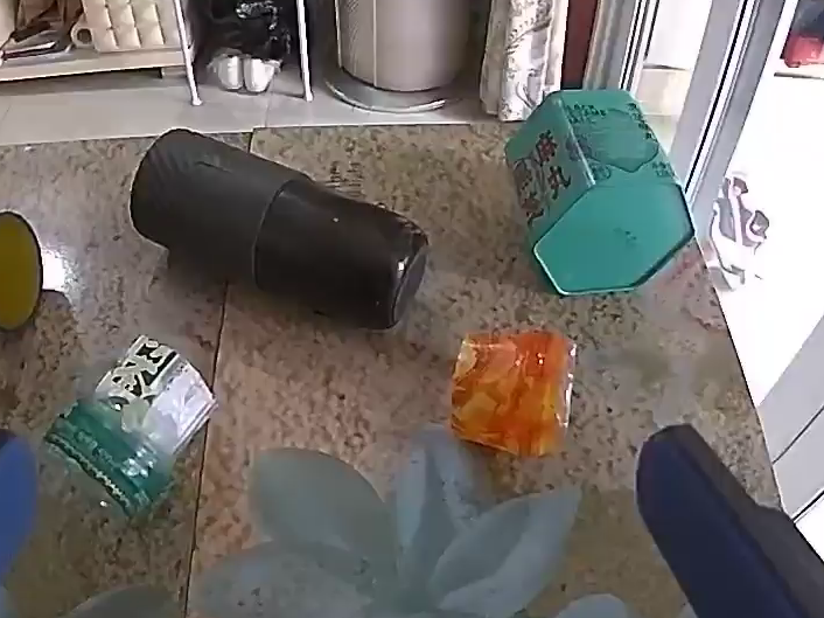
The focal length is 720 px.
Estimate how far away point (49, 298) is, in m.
0.455
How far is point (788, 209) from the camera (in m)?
1.390
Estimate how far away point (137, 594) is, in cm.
31.8
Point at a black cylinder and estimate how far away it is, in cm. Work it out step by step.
Location: (234, 215)
Endpoints: (135, 176), (417, 285)
Apparent size = √((417 − 135)² + (285 − 176)²) = 302 px
Physical size ≈ 18.2 cm
Distance = focal length × physical size / apparent size = 720 × 18.2 / 302 = 43.4 cm
